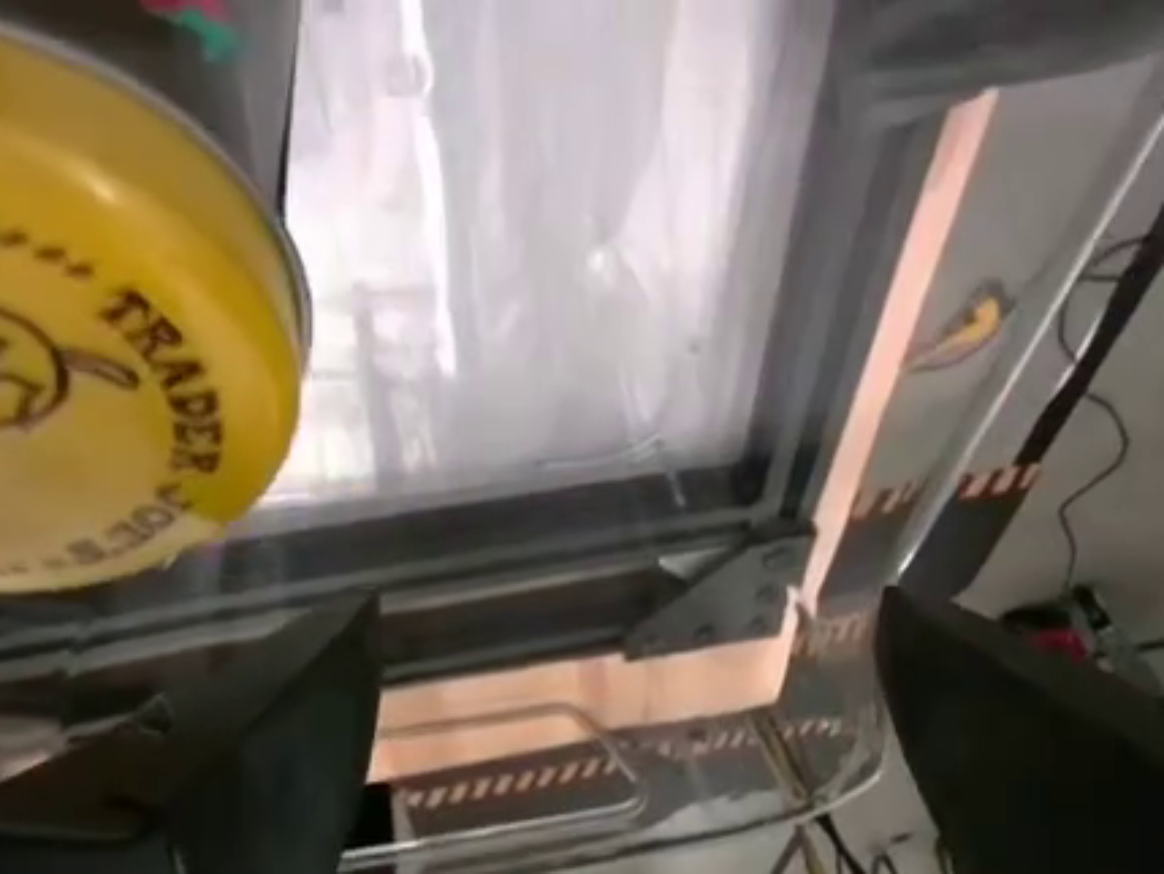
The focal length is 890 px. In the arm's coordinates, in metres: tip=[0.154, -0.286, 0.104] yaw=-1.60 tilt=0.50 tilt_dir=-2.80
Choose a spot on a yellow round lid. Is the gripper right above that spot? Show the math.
Yellow round lid: pixel (4, 283)
Going straight down, the gripper lands at: (511, 171)
Error right in the image ≈ -0.055 m
Error up in the image ≈ 0.050 m, after correcting for the viewing angle (in raw pixels, the point is below the landing spot)
Image right, in the arm's axes = (cos(yaw), sin(yaw)) = (cos(-1.60), sin(-1.60)) = (-0.029, -1.000)
Image up, in the arm's axes = (-sin(yaw), cos(yaw)) = (1.000, -0.029)
Move = error right × image right + error up × image up = -0.055 × (-0.029, -1.000) + 0.050 × (1.000, -0.029) = (0.052, 0.054) m
Target = tip + move = (0.154, -0.286) + (0.052, 0.054) = (0.206, -0.232) m
Distance to move = √(0.052² + 0.054²) = 0.075 m
Lined up (within 0.02 m)? 0.075 ≥ 0.02, so no
